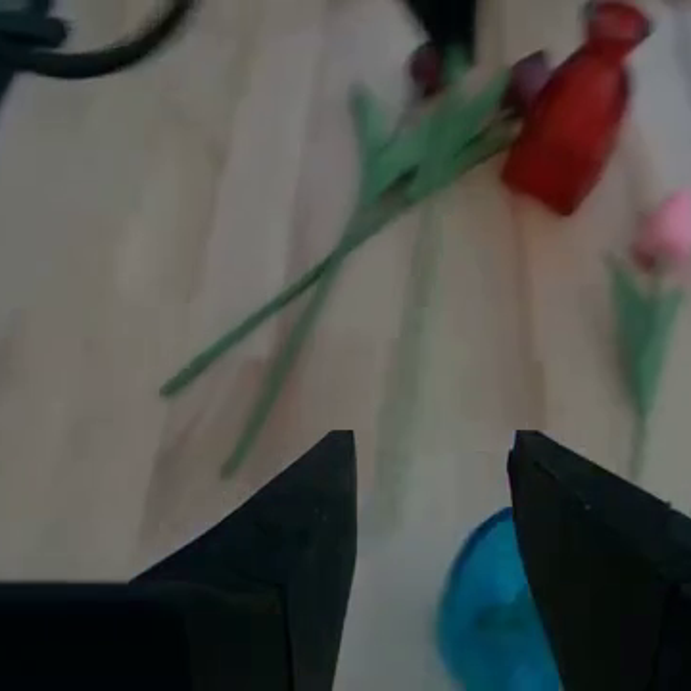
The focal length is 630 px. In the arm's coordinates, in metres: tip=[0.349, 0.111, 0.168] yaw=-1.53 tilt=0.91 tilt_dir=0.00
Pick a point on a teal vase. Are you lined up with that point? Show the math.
Teal vase: pixel (500, 613)
Going straight down, the gripper lands at: (384, 615)
Gap right in the image ~ 0.032 m
Gap up in the image ~ -0.010 m
Image right, in the arm's axes = (cos(yaw), sin(yaw)) = (cos(-1.53), sin(-1.53)) = (0.041, -0.999)
Image up, in the arm's axes = (-sin(yaw), cos(yaw)) = (0.999, 0.041)
Move = gap right * image right + gap up * image up = 0.032 * (0.041, -0.999) + (-0.010) * (0.999, 0.041) = (-0.009, -0.032) m
Target = tip + move = (0.349, 0.111) + (-0.009, -0.032) = (0.340, 0.079) m
Distance to move = sqrt((-0.009)**2 + (-0.032)**2) = 0.033 m
Lined up (within 0.02 m)? 0.033 >= 0.02, so no
